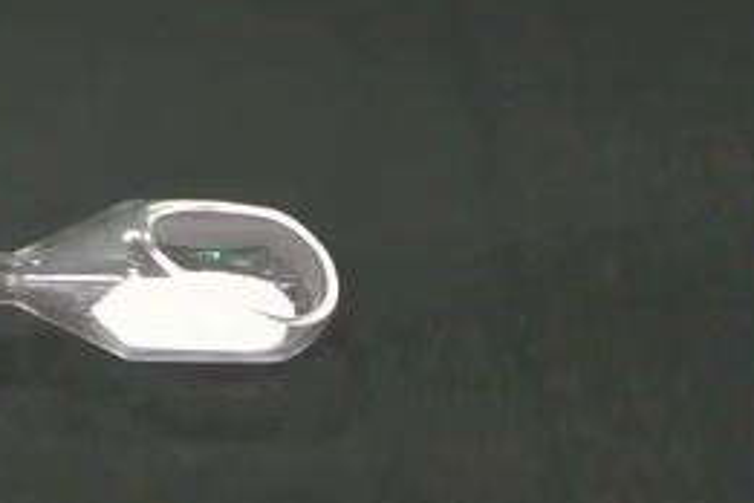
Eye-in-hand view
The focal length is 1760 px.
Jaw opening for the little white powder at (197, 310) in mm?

around 18 millimetres

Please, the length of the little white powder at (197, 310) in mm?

around 46 millimetres

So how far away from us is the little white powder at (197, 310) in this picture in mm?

around 394 millimetres

